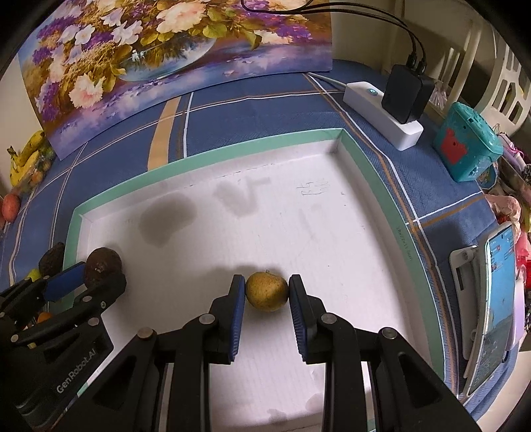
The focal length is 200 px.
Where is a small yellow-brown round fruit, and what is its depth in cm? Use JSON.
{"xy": [266, 290], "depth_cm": 10.9}
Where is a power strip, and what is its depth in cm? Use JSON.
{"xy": [362, 96], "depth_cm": 20.0}
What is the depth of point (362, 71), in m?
0.296
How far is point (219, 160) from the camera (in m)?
0.167
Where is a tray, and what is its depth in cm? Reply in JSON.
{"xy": [301, 203], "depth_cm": 16.4}
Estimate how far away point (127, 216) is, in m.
0.171
